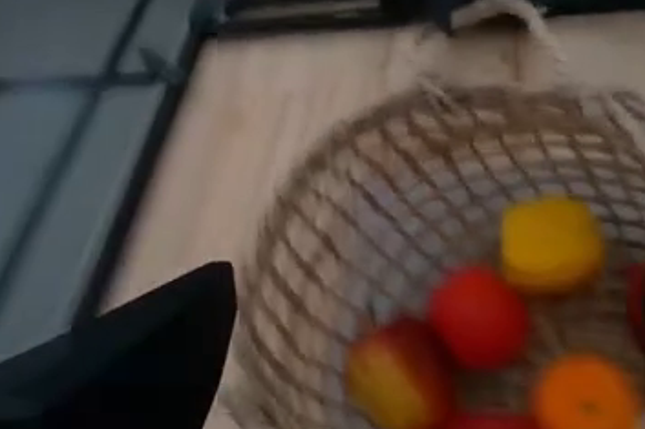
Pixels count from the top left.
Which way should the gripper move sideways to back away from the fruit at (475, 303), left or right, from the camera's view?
left
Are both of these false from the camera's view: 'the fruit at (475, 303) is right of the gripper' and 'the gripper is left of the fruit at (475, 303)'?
no
